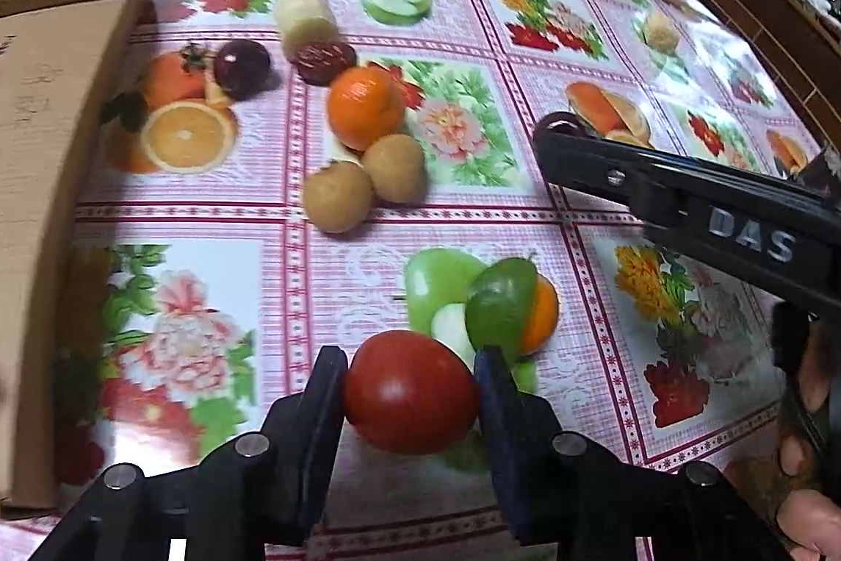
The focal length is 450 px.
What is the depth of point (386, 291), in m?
0.17
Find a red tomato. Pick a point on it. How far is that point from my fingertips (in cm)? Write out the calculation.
Where the fingertips would meet: at (409, 360), depth ≈ 13.1 cm
Red tomato: at (409, 391), depth ≈ 10.2 cm
Forward = object depth - fingertip depth = 10.2 - 13.1 = -2.9 cm
Right of the fingertips ≈ 0.0 cm
Down from the fingertips ≈ 0.0 cm
Straight-line distance = √(forward² + right² + down²) = √((-2.9)² + 0.0² + 0.0²) = 2.9 cm
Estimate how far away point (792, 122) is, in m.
0.36
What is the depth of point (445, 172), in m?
0.20
